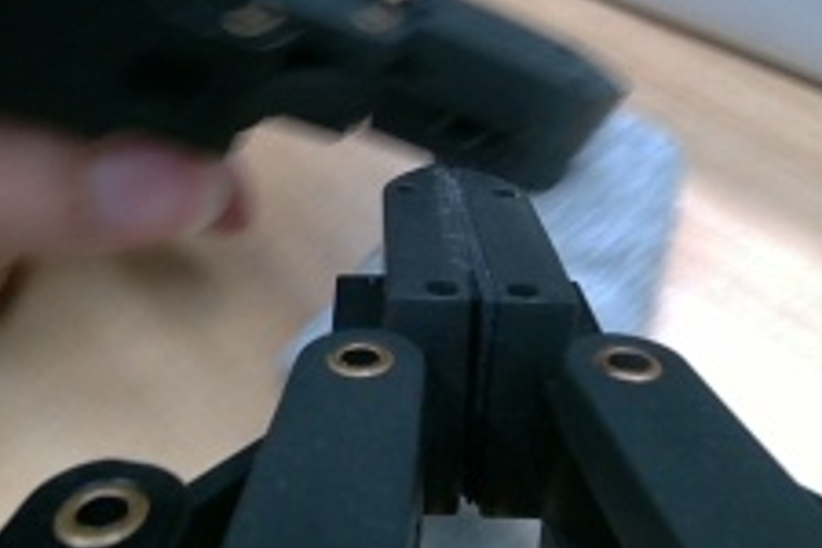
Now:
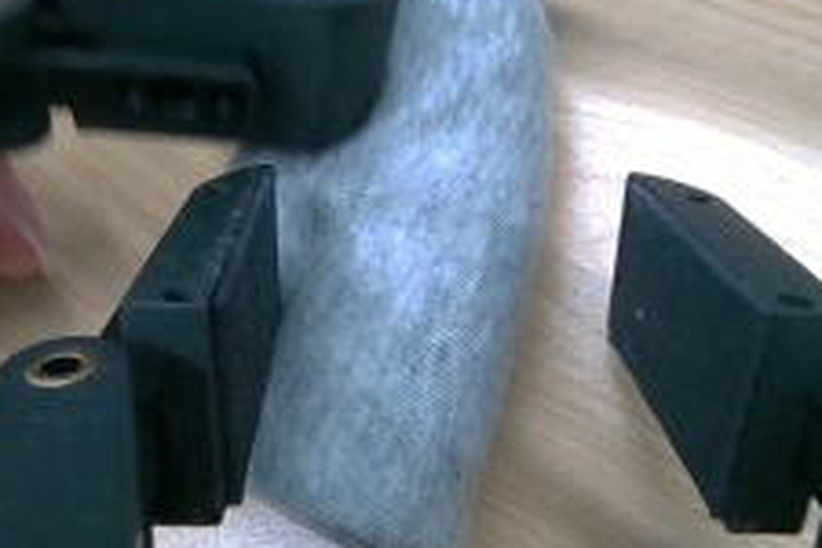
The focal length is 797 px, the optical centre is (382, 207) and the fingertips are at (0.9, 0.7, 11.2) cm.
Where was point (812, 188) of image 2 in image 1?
[777, 266]
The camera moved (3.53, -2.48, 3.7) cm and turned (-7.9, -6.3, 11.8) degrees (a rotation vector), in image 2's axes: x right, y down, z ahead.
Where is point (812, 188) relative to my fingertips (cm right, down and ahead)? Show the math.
In image 1: (777, 266)
Lens distortion: small
With the camera's turn undone = (777, 266) rotated by (7.9, 6.3, -11.8) degrees = (888, 59)
Shift in y = 59 - 188 = -129 px
Pixels from centre = 59 - 207 = -148 px
Depth = (focal length * move down - pixels from centre * move ahead) / shift = (797 * (-2.48) - (-148) * 3.7) / (-129) = (-1976.56 - (-547.6)) / (-129) = -1428.96 / (-129) = 11.1 cm
Right of the camera = (x - centre x) * depth / focal length = (812 - 382) * 11.1 / 797 = 6.0 cm
Down from the camera = (y - centre y) * depth / focal length = (188 - 207) * 11.1 / 797 = -0.3 cm
From the fingertips = (right, down, depth) - fingertips = (6.0, -0.3, 11.1) - (0.9, 0.7, 11.2) = (5.1, -1.0, -0.1) cm
Between the fingers? no
